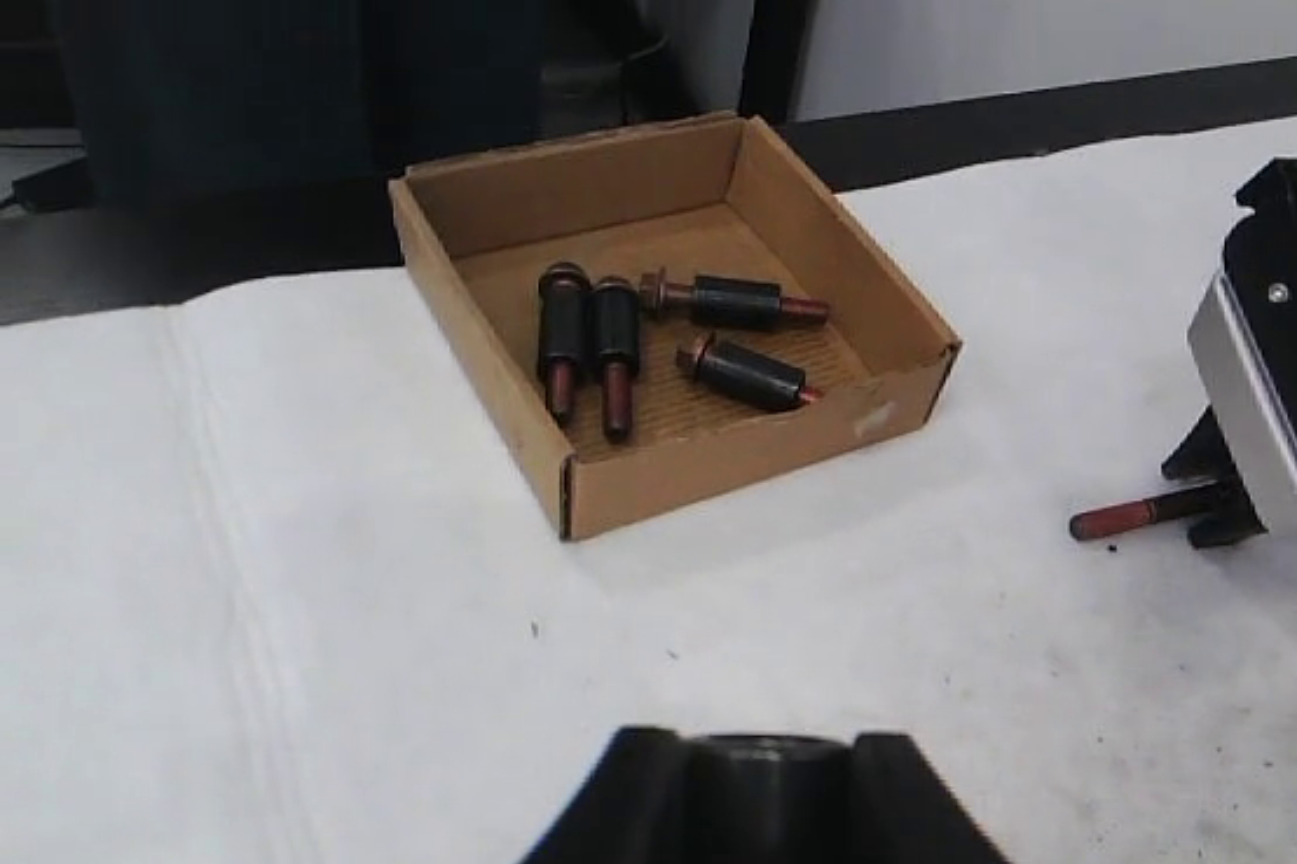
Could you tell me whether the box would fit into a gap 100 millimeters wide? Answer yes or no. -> no
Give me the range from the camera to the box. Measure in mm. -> 384 millimeters
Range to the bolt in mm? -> 411 millimeters
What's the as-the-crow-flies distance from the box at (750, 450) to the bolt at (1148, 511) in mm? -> 145 millimeters
